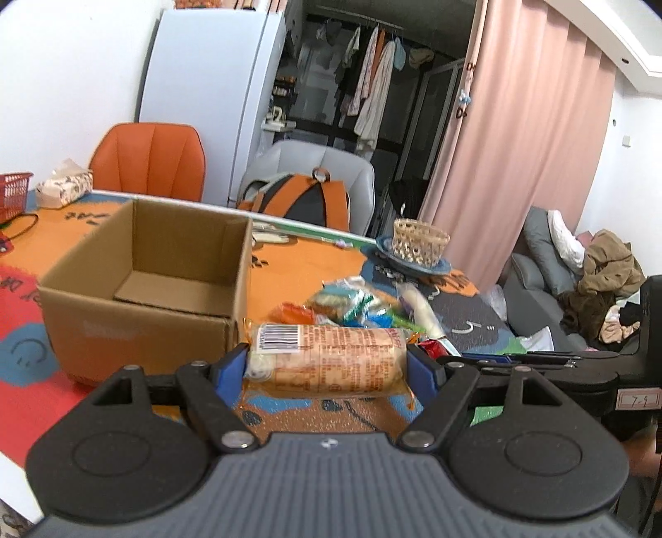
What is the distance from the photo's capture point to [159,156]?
39.53 inches

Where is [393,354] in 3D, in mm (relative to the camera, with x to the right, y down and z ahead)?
(30, 36, 135)

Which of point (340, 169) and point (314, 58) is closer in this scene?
point (340, 169)

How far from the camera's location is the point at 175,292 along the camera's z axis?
1.107ft

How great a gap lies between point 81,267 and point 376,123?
8.777 feet

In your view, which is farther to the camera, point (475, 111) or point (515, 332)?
point (515, 332)

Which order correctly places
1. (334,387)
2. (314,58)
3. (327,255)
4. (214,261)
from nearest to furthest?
(334,387) → (214,261) → (327,255) → (314,58)

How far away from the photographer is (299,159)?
1.04 meters

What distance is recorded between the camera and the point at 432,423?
6.5 cm

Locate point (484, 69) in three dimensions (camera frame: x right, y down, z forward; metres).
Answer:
(0.917, -1.211, 1.329)

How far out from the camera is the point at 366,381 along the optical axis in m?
0.13

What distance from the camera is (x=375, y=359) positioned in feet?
0.44

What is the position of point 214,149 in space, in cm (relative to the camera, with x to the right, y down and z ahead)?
(-46.6, -51.8, 112.9)

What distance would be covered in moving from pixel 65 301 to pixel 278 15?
1.29m

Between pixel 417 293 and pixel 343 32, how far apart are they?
9.368ft

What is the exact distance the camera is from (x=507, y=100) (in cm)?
142.3

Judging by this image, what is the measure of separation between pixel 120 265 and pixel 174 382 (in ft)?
0.95

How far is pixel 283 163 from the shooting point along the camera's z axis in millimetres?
1035

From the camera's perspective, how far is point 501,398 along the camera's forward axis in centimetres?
8.4

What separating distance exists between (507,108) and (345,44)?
5.299ft

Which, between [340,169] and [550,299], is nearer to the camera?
[340,169]

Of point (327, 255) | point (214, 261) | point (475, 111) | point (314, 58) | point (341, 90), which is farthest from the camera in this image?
point (314, 58)

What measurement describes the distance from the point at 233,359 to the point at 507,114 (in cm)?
203.8
